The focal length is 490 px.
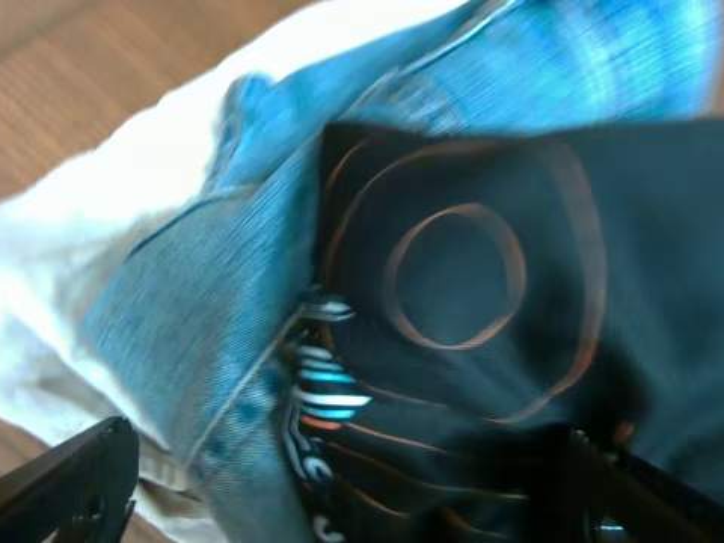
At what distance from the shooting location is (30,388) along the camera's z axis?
0.149m

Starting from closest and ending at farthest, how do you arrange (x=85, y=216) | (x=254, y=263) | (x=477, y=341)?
(x=477, y=341), (x=254, y=263), (x=85, y=216)

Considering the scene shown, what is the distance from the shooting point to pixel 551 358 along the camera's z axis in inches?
3.67

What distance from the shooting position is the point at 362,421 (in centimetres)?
9.9

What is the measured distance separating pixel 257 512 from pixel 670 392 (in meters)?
0.092

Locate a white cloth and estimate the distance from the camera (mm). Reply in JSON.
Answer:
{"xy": [64, 258], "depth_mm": 156}

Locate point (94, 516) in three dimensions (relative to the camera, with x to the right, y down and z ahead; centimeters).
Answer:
(-4.5, 4.1, 8.1)

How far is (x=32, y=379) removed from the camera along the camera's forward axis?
5.89 inches

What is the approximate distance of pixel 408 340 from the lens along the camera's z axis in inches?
3.68

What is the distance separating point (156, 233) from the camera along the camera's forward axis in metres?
0.142

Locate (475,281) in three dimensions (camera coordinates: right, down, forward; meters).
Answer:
(0.021, 0.002, 0.093)

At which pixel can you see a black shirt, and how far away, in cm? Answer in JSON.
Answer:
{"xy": [472, 287], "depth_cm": 9.3}

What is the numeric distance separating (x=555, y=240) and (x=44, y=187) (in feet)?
0.549

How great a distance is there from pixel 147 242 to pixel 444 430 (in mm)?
99

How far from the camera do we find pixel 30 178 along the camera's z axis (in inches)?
7.94

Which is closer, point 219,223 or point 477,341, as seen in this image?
point 477,341

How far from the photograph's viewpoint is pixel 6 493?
6.2 centimetres

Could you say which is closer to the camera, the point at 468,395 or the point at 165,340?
the point at 468,395

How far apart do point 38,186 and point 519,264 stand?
0.164m
